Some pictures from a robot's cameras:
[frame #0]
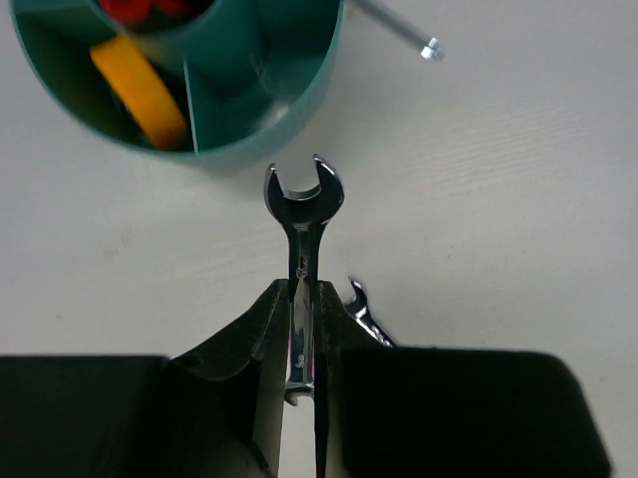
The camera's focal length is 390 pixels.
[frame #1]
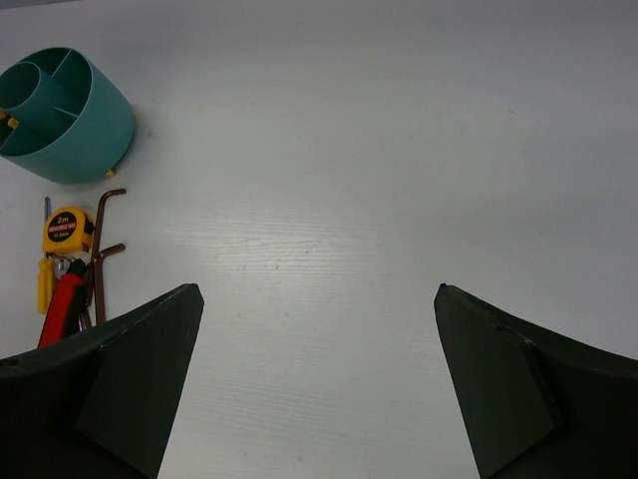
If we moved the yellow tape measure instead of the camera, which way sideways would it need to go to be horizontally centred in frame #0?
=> right
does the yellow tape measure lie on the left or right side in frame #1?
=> left
